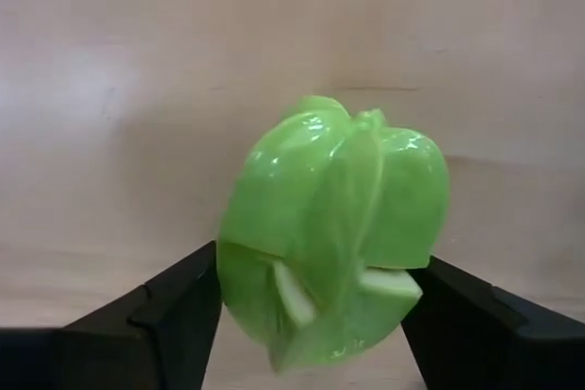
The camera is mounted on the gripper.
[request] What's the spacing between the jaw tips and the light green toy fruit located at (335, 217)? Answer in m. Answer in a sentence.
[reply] Measured from the fingertips, the light green toy fruit located at (335, 217) is 0.035 meters away.
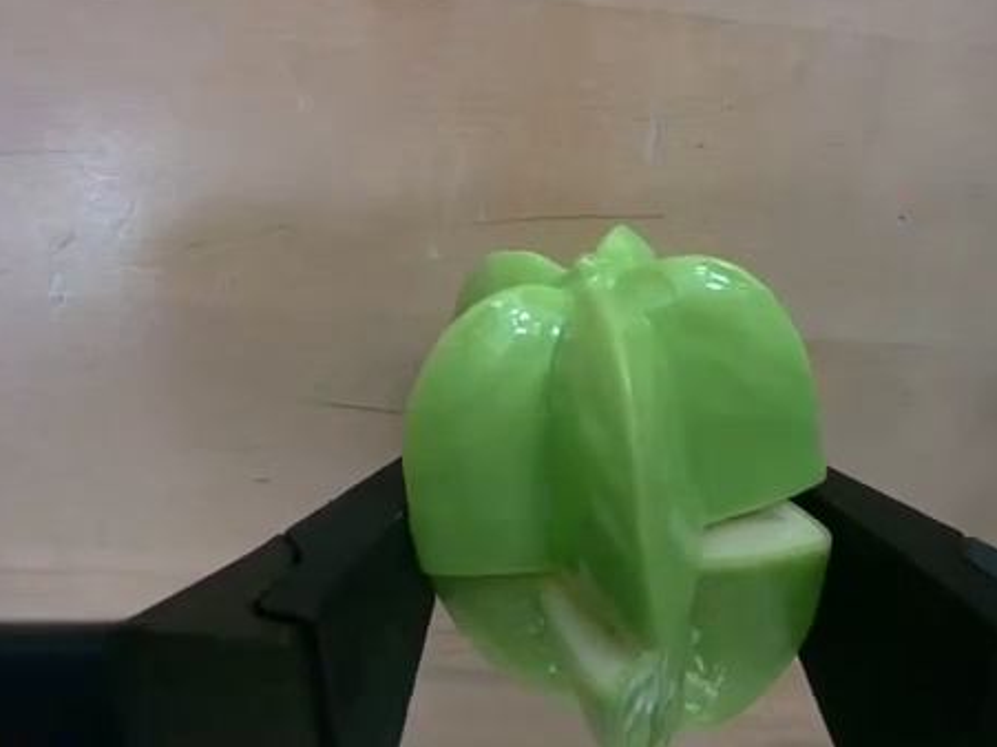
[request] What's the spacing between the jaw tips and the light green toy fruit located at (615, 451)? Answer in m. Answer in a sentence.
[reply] Measured from the fingertips, the light green toy fruit located at (615, 451) is 0.036 meters away.
